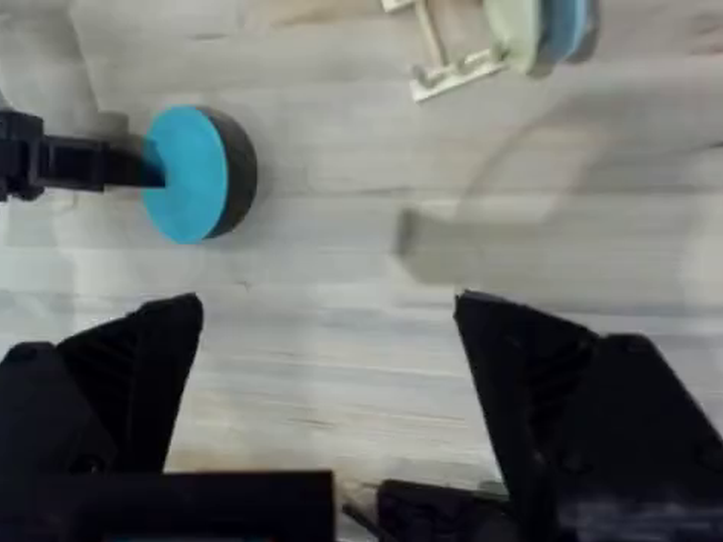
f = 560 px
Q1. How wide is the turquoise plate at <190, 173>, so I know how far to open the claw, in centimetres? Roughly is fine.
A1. roughly 8 cm

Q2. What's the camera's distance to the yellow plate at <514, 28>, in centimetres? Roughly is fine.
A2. roughly 34 cm

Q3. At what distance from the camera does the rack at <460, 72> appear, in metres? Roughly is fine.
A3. roughly 0.40 m

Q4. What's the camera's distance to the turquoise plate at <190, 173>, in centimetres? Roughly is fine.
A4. roughly 47 cm

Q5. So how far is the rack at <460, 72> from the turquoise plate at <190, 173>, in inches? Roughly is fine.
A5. roughly 9 in

